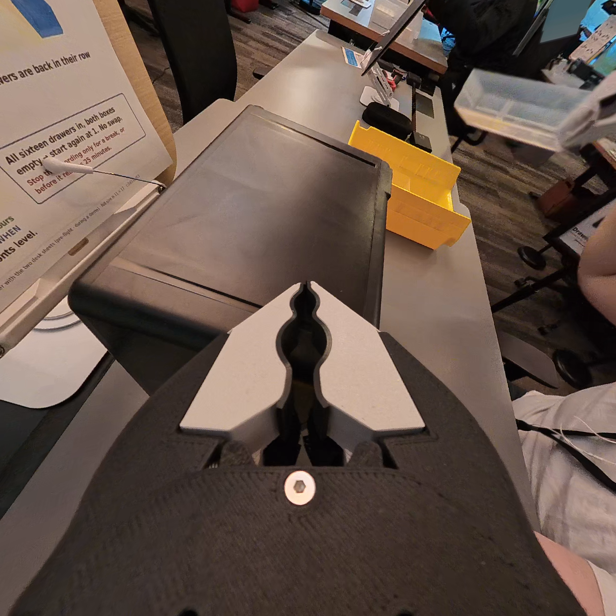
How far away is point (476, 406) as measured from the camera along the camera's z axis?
410 millimetres

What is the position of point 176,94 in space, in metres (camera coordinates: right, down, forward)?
(-0.995, -1.623, 1.961)

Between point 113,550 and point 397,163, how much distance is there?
2.522ft

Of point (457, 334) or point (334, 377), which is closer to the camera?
point (334, 377)

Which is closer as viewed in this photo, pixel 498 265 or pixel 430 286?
pixel 430 286

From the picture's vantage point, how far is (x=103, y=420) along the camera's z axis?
26.8 centimetres

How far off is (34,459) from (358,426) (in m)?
0.337

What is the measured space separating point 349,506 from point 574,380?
2153 millimetres

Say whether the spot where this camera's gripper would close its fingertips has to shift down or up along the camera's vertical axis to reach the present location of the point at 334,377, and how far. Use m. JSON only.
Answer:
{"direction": "down", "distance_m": 0.035}

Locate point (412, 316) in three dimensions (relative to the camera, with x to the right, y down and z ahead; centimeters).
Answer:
(19.0, 1.6, 47.0)

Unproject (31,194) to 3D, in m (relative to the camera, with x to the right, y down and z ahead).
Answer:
(-0.192, -0.079, 0.179)

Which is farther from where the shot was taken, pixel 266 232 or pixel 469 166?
pixel 469 166

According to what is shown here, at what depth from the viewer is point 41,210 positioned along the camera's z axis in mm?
185

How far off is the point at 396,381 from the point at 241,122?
267 millimetres

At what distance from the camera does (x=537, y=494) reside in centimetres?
37.7

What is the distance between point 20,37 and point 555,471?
27.86 inches

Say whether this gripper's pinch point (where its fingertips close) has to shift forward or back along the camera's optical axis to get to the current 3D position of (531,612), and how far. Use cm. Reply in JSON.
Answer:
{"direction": "back", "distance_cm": 11.6}

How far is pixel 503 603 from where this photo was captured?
3.8 cm

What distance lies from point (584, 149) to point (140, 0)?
4488 mm

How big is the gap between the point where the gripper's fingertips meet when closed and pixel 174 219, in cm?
9.0

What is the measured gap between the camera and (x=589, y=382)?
152.2cm

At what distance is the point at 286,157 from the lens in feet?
0.751

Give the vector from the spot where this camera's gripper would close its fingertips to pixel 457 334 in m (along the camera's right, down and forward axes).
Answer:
(0.279, 0.064, 0.328)

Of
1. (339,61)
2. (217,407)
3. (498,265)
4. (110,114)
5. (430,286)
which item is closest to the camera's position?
(217,407)

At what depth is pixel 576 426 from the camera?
388 millimetres

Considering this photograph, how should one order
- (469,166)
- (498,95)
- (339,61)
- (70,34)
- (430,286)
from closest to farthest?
(70,34), (498,95), (430,286), (339,61), (469,166)

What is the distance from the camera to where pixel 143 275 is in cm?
13.3
